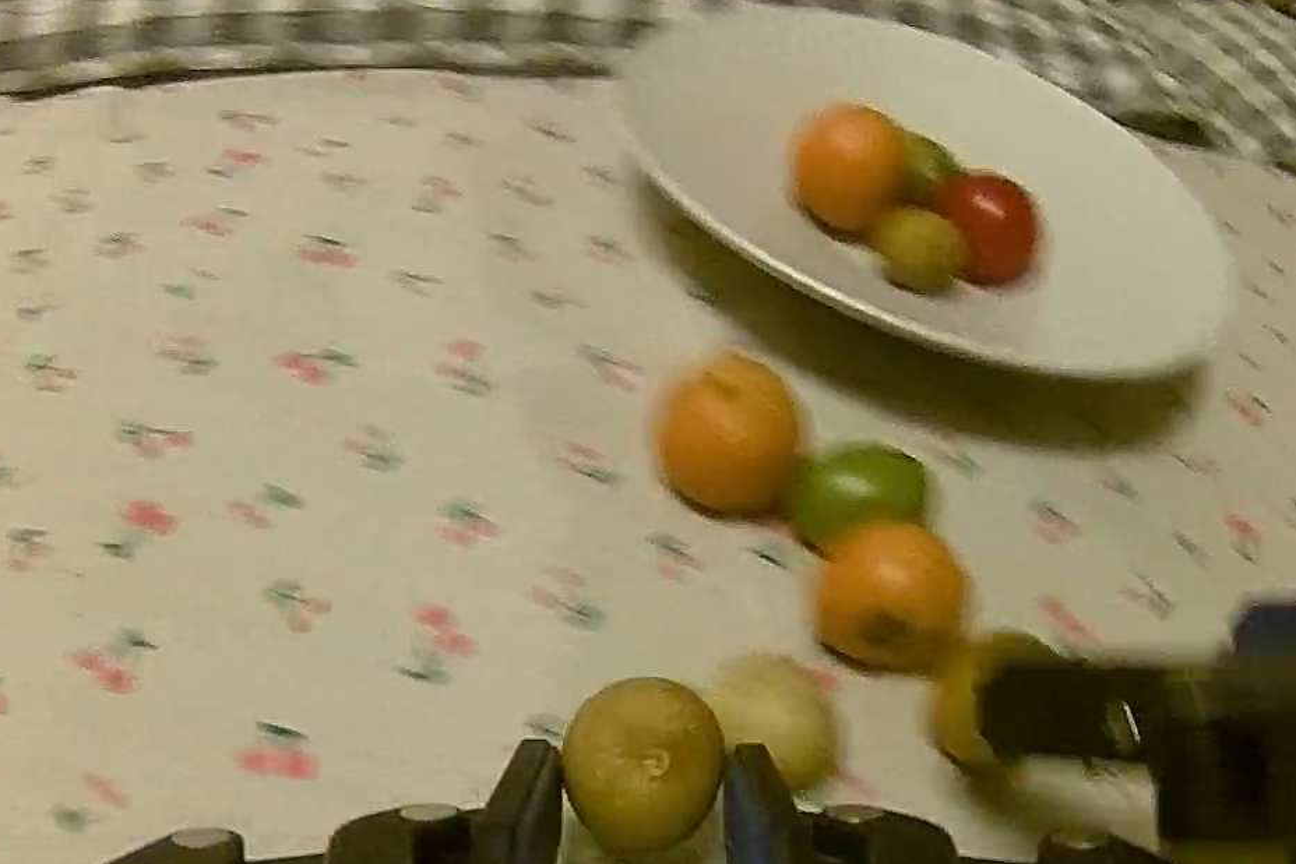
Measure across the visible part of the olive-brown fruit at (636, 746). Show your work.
Physical size: about 2.5 cm
Opposite edges: (607, 687), (684, 842)
Size in the image = sqrt((684 - 607)^2 + (842 - 687)^2) = 173 px
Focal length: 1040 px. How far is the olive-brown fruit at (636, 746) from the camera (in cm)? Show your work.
Distance = focal length * physical size / size in the image = 1040 * 2.5 / 173 = 15.0 cm
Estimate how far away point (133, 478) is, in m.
0.23
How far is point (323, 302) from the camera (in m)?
0.27
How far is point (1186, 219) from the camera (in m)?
0.32
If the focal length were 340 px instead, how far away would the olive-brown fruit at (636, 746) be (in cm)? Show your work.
Distance = focal length * physical size / size in the image = 340 * 2.5 / 173 = 4.9 cm
